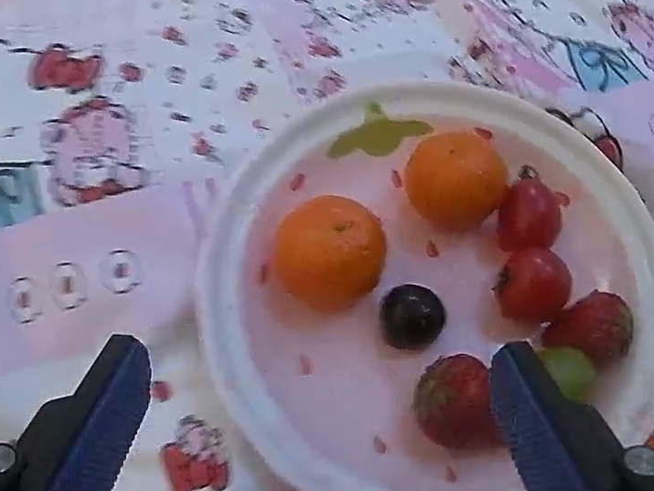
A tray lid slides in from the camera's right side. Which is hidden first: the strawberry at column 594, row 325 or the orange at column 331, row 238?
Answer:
The strawberry
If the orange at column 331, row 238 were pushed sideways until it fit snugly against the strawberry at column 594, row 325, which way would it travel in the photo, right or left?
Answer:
Right
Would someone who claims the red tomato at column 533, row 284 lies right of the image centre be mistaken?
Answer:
No
